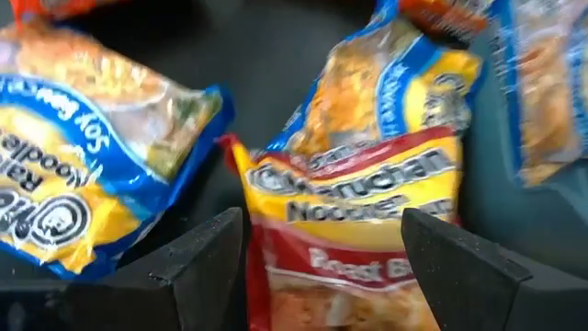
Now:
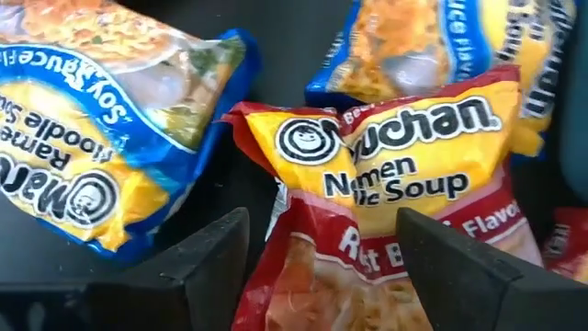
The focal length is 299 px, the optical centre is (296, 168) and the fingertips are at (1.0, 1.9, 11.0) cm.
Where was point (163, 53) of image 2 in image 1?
[151, 98]
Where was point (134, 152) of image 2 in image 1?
[111, 179]
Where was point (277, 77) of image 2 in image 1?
[243, 132]
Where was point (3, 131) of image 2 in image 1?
out of view
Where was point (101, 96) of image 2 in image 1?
[87, 127]
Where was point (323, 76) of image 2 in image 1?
[282, 139]
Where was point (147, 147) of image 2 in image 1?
[124, 176]
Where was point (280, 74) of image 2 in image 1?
[246, 130]
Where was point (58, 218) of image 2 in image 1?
[19, 238]
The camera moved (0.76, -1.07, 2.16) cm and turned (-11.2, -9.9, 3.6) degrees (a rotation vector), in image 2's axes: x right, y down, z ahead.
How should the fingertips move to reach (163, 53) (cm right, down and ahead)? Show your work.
Same point in image 1: (151, 98)
Lens distortion: small
With the camera's turn undone = (151, 98) rotated by (11.2, 9.9, -3.6) degrees = (198, 48)
Disparity in x = 198 - 163 = 35 px
Pixels from centre = 198 - 296 = -98 px
Depth = (focal length · move right - pixels from centre · move ahead) / disparity = (299 · 0.76 - (-98) · 2.16) / 35 = (227.24 - (-211.68)) / 35 = 438.92 / 35 = 12.5 cm
Right of the camera = (x - centre x) · depth / focal length = (163 - 296) · 12.5 / 299 = -5.6 cm
Down from the camera = (y - centre y) · depth / focal length = (53 - 168) · 12.5 / 299 = -4.8 cm
From the fingertips = (right, down, depth) - fingertips = (-5.6, -4.8, 12.5) - (1.0, 1.9, 11.0) = (-6.6, -6.7, 1.5) cm
Between the fingers? no
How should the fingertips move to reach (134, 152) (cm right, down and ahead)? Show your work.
Same point in image 1: (111, 179)
Lens distortion: small
With the camera's turn undone = (111, 179) rotated by (11.2, 9.9, -3.6) degrees = (174, 131)
Disparity in x = 174 - 134 = 40 px
Pixels from centre = 174 - 296 = -122 px
Depth = (focal length · move right - pixels from centre · move ahead) / disparity = (299 · 0.76 - (-122) · 2.16) / 40 = (227.24 - (-263.52)) / 40 = 490.76 / 40 = 12.3 cm
Right of the camera = (x - centre x) · depth / focal length = (134 - 296) · 12.3 / 299 = -6.7 cm
Down from the camera = (y - centre y) · depth / focal length = (152 - 168) · 12.3 / 299 = -0.7 cm
From the fingertips = (right, down, depth) - fingertips = (-6.7, -0.7, 12.3) - (1.0, 1.9, 11.0) = (-7.7, -2.6, 1.3) cm
Between the fingers? no
